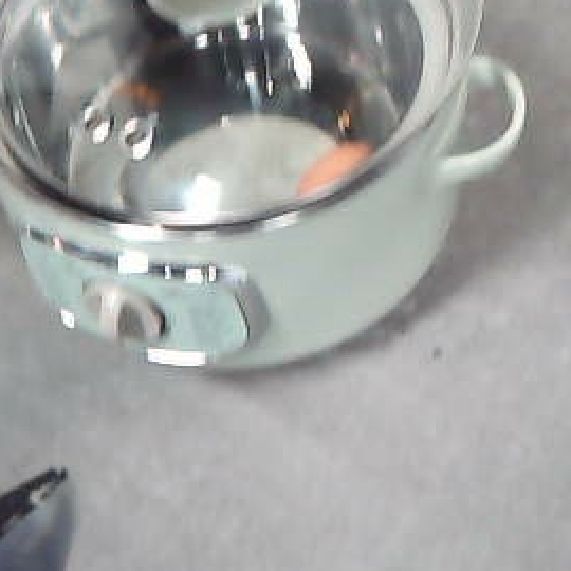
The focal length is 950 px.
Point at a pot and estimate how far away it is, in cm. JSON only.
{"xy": [227, 166], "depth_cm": 56.7}
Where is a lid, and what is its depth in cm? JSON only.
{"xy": [161, 102], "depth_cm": 56.5}
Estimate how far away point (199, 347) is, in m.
0.45
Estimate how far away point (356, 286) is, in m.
0.46
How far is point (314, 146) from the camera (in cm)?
56.9
